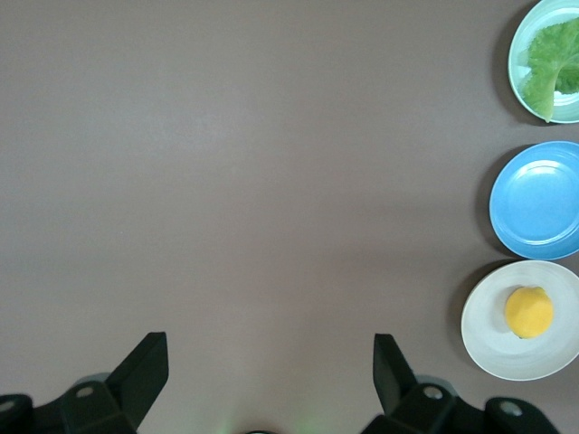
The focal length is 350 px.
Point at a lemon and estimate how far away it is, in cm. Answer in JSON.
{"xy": [529, 305], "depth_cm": 57.5}
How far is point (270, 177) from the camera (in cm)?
59.9
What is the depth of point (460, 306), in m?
0.635
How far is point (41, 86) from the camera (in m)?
0.580
